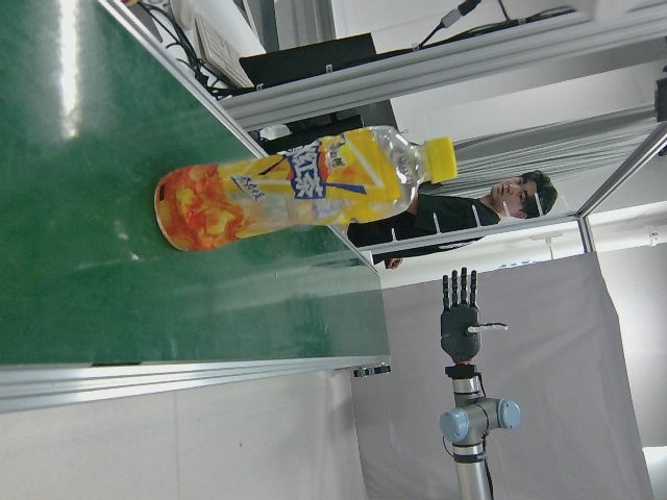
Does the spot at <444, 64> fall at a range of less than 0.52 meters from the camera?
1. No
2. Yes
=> 1.
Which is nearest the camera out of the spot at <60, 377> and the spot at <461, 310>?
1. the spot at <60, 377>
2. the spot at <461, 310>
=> 1.
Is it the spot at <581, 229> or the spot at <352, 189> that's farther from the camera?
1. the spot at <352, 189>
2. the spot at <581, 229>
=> 2.
